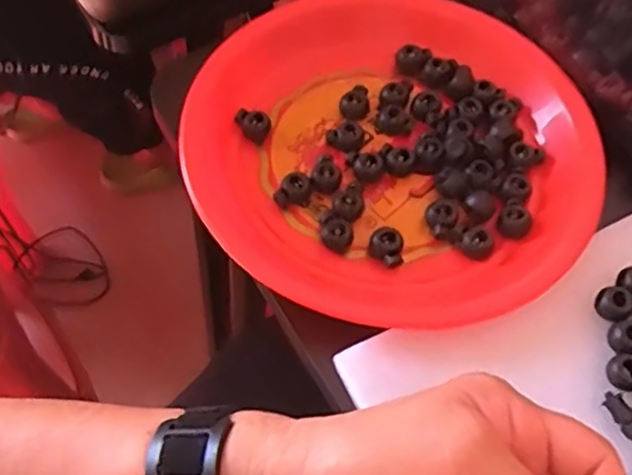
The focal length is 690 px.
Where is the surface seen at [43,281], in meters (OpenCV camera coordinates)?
(-0.459, 0.074, 1.116)

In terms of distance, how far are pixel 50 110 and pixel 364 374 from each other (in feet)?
3.645

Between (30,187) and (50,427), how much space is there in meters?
0.976

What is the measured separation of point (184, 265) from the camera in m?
1.169

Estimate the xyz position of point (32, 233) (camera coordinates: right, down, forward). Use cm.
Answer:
(-48.4, -0.8, 113.3)

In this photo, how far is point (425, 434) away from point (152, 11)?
1.103 feet

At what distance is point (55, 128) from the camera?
129.7 centimetres

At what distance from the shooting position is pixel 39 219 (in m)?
1.154

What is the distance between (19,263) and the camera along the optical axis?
1.052m

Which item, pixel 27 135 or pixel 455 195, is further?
pixel 27 135

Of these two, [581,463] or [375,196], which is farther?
[375,196]

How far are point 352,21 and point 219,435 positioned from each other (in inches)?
11.05

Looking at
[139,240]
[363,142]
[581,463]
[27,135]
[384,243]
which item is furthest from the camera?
[27,135]

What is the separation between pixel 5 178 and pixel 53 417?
3.195ft

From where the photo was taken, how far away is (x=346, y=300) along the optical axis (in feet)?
1.198

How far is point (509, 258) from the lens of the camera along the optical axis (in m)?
0.390

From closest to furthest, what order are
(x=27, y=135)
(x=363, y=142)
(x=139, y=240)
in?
(x=363, y=142), (x=139, y=240), (x=27, y=135)

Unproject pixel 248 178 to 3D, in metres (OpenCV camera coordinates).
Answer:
(-0.041, -0.035, 0.412)

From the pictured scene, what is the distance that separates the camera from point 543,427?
0.279 meters

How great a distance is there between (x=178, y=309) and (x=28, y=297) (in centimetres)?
25.1

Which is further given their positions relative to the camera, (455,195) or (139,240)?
(139,240)

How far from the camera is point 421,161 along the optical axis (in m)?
0.408

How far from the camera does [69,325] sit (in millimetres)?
1115
